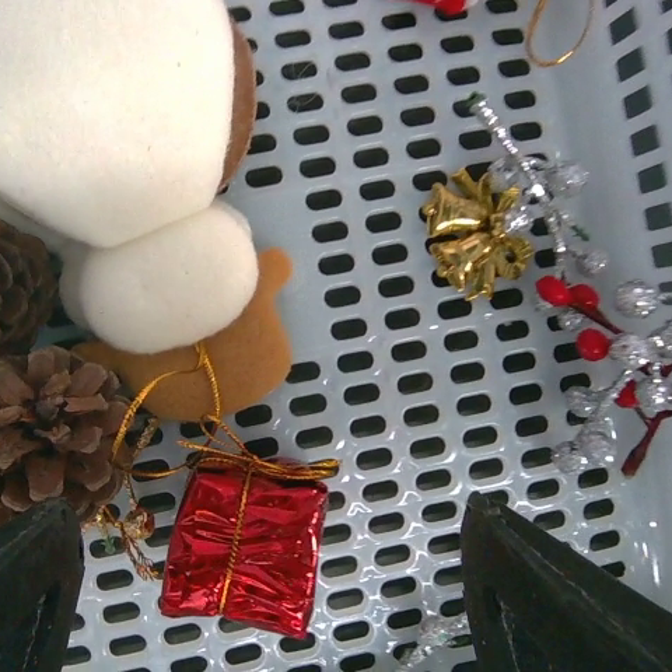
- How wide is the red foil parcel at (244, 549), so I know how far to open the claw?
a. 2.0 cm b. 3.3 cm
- b
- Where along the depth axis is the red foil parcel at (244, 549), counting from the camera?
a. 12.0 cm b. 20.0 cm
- a
